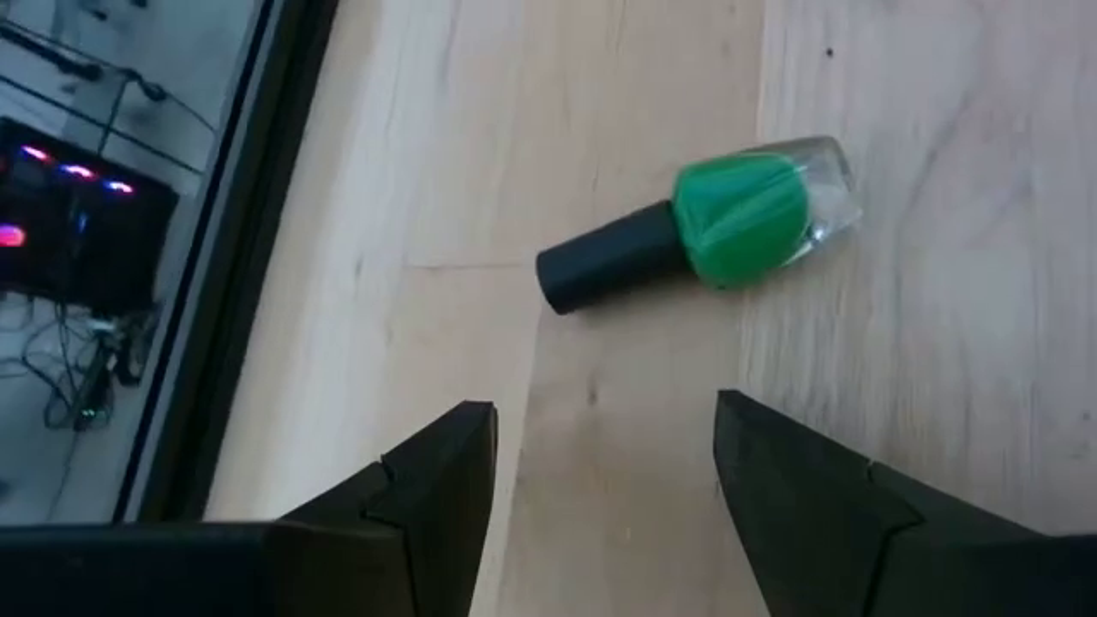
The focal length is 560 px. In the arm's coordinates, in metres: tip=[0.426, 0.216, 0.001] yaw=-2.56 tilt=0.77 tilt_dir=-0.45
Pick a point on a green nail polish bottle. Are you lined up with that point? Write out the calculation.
Green nail polish bottle: at (700, 230)
Going straight down, the gripper lands at: (612, 413)
Gap right in the image ≈ 0.022 m
Gap up in the image ≈ 0.030 m
Image right, in the arm's axes = (cos(yaw), sin(yaw)) = (cos(-2.56), sin(-2.56)) = (-0.836, -0.549)
Image up, in the arm's axes = (-sin(yaw), cos(yaw)) = (0.549, -0.836)
Move = gap right · image right + gap up · image up = 0.022 · (-0.836, -0.549) + 0.030 · (0.549, -0.836) = (-0.002, -0.037) m
New position = tip + move = (0.426, 0.216) + (-0.002, -0.037) = (0.424, 0.179) m
Distance to move = √((-0.002)² + (-0.037)²) = 0.037 m
Lined up (within 0.02 m)? 0.037 ≥ 0.02, so no
